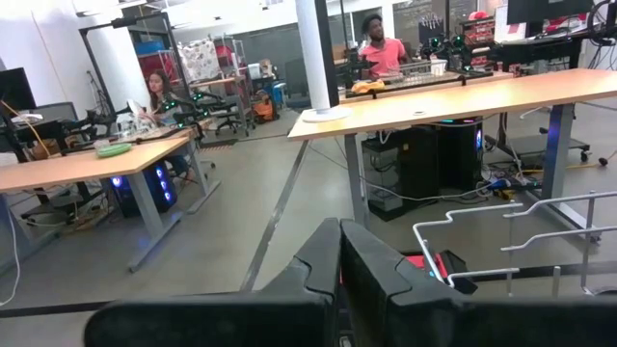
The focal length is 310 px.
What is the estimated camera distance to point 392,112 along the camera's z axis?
167.6 cm

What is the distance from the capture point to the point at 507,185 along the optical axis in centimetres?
219.6

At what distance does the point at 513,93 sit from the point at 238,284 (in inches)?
71.89

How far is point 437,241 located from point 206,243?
156.8 cm

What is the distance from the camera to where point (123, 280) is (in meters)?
2.008

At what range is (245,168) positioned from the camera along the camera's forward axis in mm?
3678

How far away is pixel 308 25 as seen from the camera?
163.5 cm

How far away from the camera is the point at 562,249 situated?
164.1 centimetres

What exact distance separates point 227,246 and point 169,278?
16.08 inches

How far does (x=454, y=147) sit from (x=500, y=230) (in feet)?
2.119

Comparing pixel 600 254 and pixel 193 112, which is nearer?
pixel 600 254

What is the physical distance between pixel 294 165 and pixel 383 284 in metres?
3.425

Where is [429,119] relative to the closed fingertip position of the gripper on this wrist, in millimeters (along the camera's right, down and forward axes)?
(547, -290, 1359)

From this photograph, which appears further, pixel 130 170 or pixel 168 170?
pixel 168 170

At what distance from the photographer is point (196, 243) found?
2.292 m

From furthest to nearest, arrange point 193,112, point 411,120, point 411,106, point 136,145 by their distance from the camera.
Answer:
point 193,112 > point 136,145 > point 411,106 > point 411,120

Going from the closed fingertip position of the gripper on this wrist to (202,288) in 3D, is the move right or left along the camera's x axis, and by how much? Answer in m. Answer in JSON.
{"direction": "left", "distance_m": 0.637}

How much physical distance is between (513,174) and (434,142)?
0.780 metres

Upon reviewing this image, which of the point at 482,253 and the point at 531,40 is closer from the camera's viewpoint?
the point at 482,253

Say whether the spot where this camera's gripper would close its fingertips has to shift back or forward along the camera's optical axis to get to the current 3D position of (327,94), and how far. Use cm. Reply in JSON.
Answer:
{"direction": "forward", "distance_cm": 166.3}

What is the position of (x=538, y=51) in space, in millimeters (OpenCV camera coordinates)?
(1635, -900, 2224)

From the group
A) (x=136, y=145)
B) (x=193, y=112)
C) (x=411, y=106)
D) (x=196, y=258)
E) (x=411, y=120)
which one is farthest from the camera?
(x=193, y=112)

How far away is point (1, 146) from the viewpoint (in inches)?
108.76

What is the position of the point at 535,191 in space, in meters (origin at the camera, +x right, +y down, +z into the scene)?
(1.535, 0.101, 2.118)

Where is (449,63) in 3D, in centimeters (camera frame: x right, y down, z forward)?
(109.0, -89.4, 244.5)

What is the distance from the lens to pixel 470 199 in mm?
2192

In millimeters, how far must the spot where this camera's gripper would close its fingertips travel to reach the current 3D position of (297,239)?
2020
